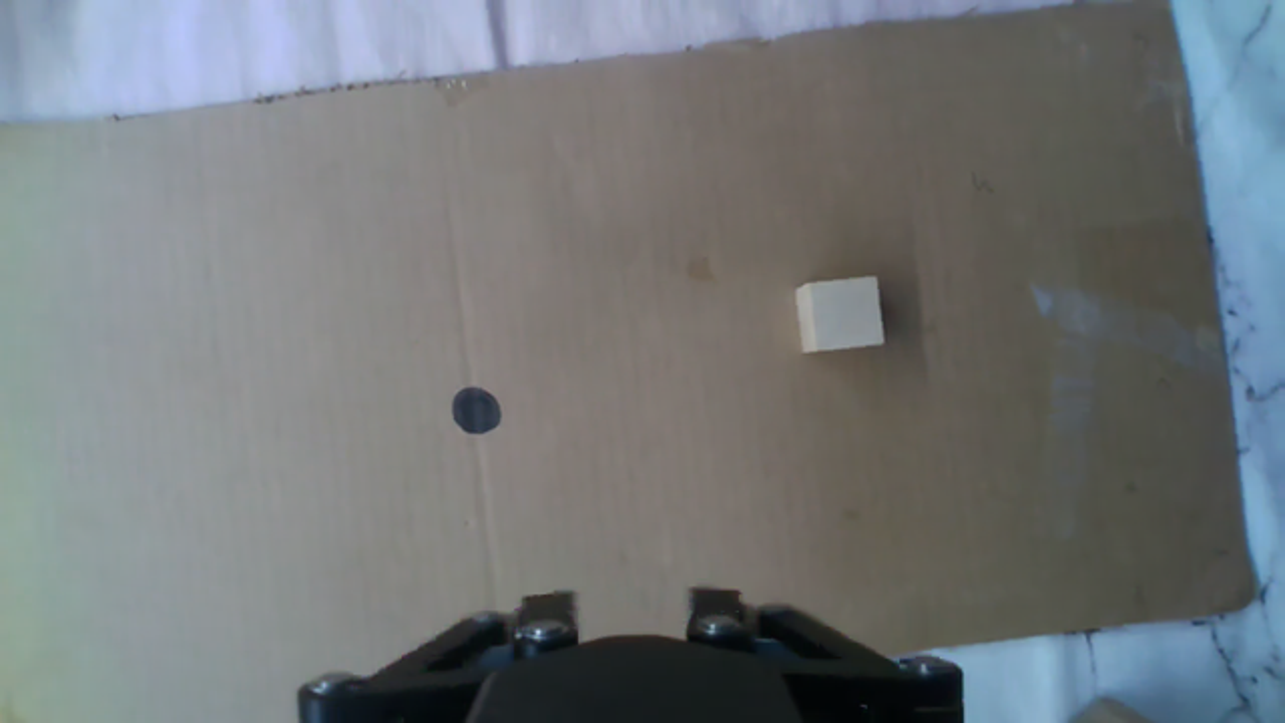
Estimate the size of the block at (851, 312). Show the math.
Real span: about 3.5 cm
Opposite edges: (800, 319), (880, 309)
Span in the image = sqrt((880 - 800)^2 + (319 - 309)^2) = 81 px
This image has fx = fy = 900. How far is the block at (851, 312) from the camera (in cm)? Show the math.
Depth = focal length * real span / span in the image = 900 * 3.5 / 81 = 38.9 cm
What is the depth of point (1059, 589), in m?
0.419
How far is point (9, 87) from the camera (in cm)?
41.9
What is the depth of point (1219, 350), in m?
0.431
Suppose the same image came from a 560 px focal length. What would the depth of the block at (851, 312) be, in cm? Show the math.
Depth = focal length * real span / span in the image = 560 * 3.5 / 81 = 24.2 cm
